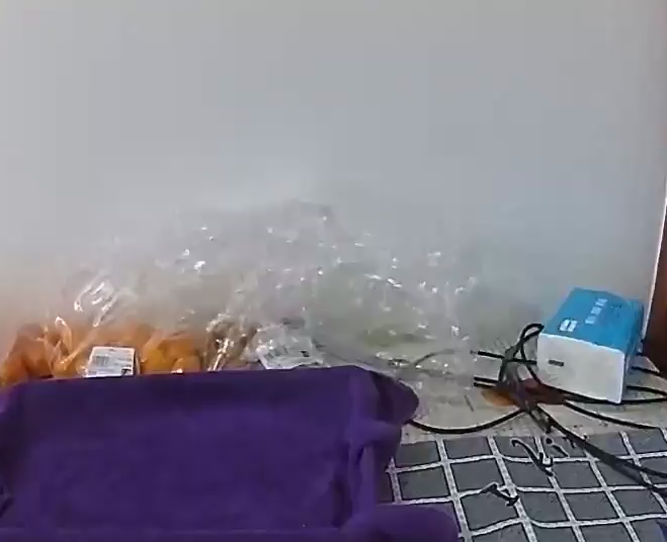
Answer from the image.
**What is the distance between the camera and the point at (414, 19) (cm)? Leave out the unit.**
61.0

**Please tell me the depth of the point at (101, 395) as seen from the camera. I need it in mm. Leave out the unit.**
537

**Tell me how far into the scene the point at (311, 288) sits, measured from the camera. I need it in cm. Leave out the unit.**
61.8

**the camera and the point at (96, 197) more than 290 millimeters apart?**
yes

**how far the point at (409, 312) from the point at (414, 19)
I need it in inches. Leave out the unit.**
12.1

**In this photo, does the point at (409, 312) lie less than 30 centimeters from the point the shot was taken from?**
no

